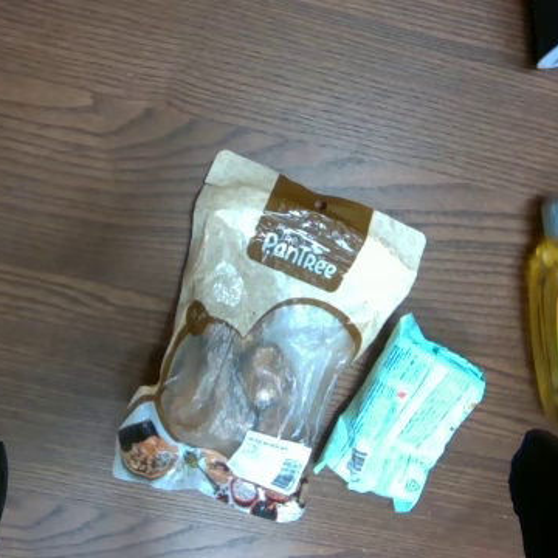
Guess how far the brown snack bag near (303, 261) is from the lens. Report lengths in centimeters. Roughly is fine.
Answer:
34 cm.
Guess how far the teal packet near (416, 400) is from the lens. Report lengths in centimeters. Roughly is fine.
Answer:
34 cm.
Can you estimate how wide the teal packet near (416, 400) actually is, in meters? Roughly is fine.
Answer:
0.07 m.
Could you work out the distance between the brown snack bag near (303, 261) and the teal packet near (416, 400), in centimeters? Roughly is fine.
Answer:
12 cm.
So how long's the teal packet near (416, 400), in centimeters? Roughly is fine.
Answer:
12 cm.
